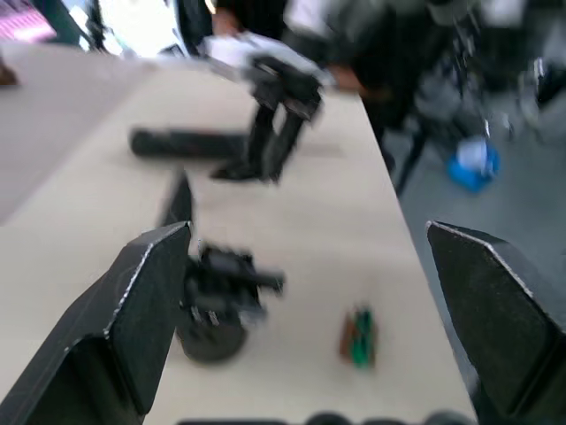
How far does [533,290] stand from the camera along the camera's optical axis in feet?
0.21

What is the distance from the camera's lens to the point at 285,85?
28.4cm

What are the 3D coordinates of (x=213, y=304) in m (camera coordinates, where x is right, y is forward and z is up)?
(-0.040, 0.200, -0.053)

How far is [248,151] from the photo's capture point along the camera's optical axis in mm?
338

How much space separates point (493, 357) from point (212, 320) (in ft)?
0.51

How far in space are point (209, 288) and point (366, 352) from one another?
12.1cm

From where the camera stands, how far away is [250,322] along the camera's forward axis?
209mm

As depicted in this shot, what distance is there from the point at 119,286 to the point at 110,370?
1.5 centimetres

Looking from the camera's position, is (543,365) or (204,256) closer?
(543,365)

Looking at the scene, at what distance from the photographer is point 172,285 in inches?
3.34

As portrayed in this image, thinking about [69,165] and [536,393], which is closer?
[536,393]

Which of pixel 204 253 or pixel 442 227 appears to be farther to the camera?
pixel 204 253

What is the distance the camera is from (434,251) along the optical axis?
0.10 meters

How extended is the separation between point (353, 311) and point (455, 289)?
0.21 meters

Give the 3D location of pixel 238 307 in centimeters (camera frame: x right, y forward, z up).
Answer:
(-2.6, 20.5, -5.7)

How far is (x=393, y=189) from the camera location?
1.409 feet

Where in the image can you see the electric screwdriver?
(190, 143)

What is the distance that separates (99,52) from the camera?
2.196 ft
